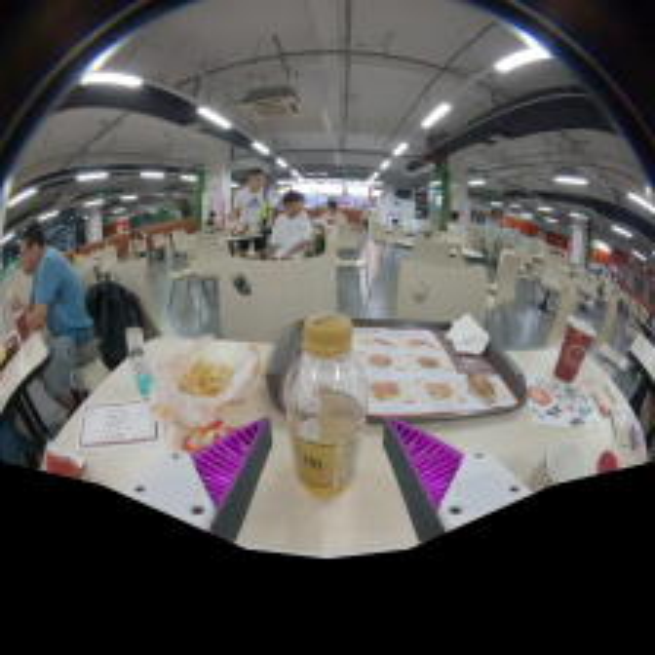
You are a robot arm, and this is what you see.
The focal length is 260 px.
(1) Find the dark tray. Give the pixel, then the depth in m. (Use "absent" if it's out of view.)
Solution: (425, 372), 0.400 metres
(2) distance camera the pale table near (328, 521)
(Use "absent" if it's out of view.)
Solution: approx. 0.185 metres
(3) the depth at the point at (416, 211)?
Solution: approx. 6.319 metres
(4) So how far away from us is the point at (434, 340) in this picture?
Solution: approx. 0.500 metres
